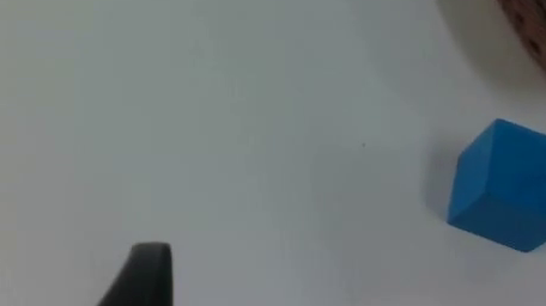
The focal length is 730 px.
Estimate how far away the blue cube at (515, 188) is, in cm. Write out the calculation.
Actual size ≈ 6.8 cm
Edge pixels: (497, 243), (535, 131)
Apparent size = √((535 − 497)² + (243 − 131)²) = 118 px
Distance = focal length × actual size ÷ apparent size = 730 × 6.8 ÷ 118 = 42.1 cm
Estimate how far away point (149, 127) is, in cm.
43.9
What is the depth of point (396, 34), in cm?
49.6
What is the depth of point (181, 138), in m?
0.438
